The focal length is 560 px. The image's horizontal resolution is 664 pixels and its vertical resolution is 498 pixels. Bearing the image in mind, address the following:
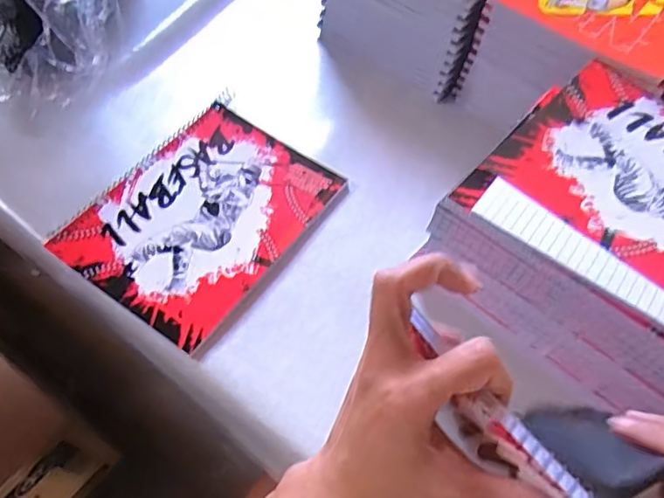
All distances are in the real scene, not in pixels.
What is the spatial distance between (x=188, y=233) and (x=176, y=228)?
0.011 metres

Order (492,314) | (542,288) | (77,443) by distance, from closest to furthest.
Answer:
1. (542,288)
2. (492,314)
3. (77,443)

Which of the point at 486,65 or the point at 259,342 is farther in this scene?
the point at 486,65

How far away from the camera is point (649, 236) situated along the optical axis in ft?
1.145

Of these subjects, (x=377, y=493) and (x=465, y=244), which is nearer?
(x=377, y=493)

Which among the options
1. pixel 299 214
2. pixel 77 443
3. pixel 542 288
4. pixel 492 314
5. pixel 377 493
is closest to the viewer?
pixel 377 493

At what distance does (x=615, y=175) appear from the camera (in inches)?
14.75

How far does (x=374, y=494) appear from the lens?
0.822 ft

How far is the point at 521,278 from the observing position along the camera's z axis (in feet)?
1.189

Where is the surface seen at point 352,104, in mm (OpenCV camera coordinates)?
(20, -143, 556)

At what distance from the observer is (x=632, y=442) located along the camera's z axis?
27.2cm

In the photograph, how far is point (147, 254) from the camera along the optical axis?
0.431 meters

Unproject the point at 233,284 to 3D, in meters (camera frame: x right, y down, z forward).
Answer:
(-0.074, 0.027, 0.422)

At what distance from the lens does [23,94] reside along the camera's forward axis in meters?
0.479

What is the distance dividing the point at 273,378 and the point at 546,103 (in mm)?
279

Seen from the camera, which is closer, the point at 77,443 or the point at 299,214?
the point at 299,214

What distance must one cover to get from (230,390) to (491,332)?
19.1 cm

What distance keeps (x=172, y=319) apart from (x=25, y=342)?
907 mm

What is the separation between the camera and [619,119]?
1.313 feet

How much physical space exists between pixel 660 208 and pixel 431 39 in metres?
0.246

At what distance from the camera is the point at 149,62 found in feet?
1.763

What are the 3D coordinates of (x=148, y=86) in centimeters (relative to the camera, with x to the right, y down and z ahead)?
(-17.3, -15.4, 53.2)

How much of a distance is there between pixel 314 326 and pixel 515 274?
14.8cm
